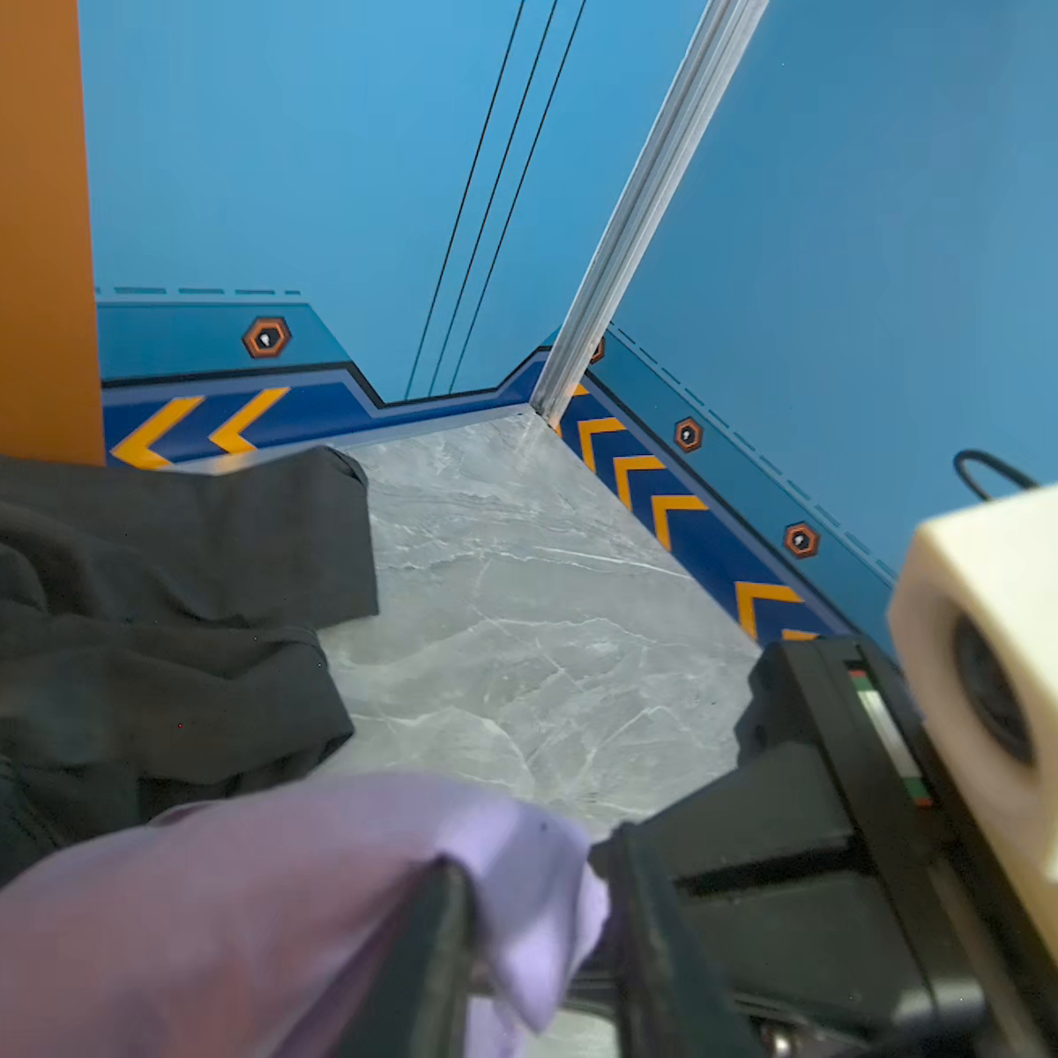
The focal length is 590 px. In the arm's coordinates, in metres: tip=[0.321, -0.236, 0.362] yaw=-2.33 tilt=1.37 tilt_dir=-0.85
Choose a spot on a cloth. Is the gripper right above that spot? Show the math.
Cloth: at (21, 655)
Spot straight below the gripper: below the picture
Gap right in the picture ≈ -0.210 m
Gap up in the picture ≈ 0.183 m
Picture right, in the arm's axes = (cos(yaw), sin(yaw)) = (cos(-2.33), sin(-2.33)) = (-0.688, -0.725)
Picture up, in the arm's axes = (-sin(yaw), cos(yaw)) = (0.725, -0.688)
Move = gap right · picture right + gap up · picture up = -0.210 · (-0.688, -0.725) + 0.183 · (0.725, -0.688) = (0.277, 0.026) m
New position = tip + move = (0.321, -0.236) + (0.277, 0.026) = (0.598, -0.210) m
Length of the move = √(0.277² + 0.026²) = 0.278 m
Lined up (within 0.02 m)? 0.278 ≥ 0.02, so no
